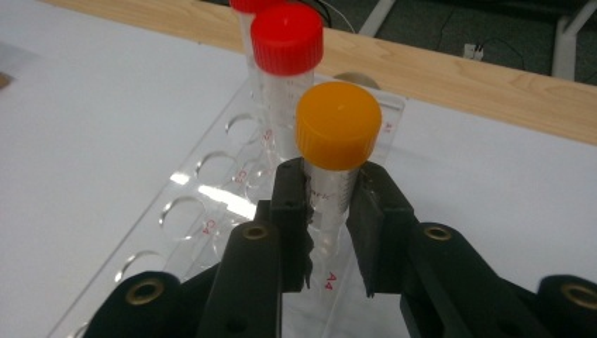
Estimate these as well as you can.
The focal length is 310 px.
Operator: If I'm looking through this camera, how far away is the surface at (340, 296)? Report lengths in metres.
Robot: 0.164 m.
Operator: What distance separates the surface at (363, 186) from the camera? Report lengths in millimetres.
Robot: 84 mm.
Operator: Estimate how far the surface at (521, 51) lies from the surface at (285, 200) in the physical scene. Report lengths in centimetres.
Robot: 154.1 cm.
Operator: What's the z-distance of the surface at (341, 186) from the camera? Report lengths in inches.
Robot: 3.1 in.
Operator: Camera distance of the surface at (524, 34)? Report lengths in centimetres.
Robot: 128.7 cm.
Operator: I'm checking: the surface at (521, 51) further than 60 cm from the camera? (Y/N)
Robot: Y.
